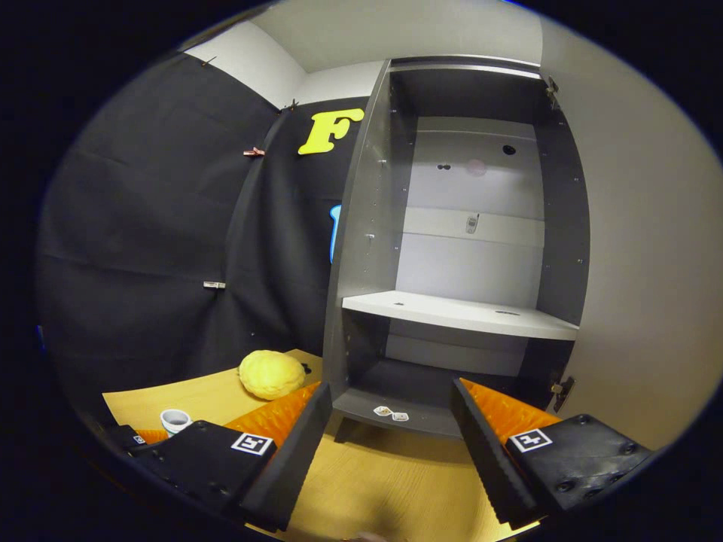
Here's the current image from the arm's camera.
depth order the point at x=337, y=129 vs the point at x=463, y=111 - farther	The point at x=337, y=129.
the point at x=456, y=170 distance from lens	20 inches.
distance camera to the point at x=228, y=143	30 inches.
proximity winner the point at x=400, y=99 vs the point at x=196, y=287	The point at x=400, y=99.
distance the point at x=456, y=170 to the point at x=228, y=143	36 inches.
d(the point at x=337, y=129, the point at x=196, y=287)	34 inches.
